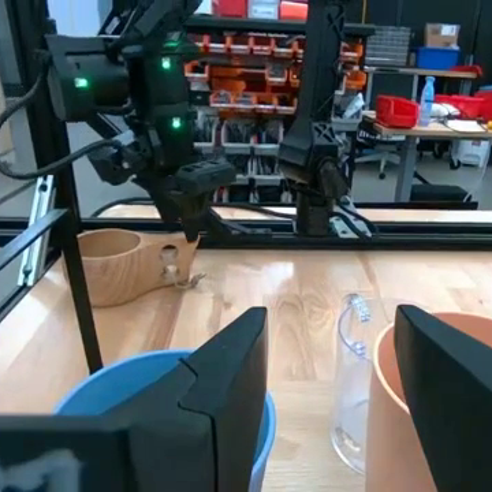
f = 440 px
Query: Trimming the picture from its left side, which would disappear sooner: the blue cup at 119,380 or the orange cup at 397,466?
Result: the blue cup
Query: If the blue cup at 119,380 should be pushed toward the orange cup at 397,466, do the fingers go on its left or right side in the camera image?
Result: left
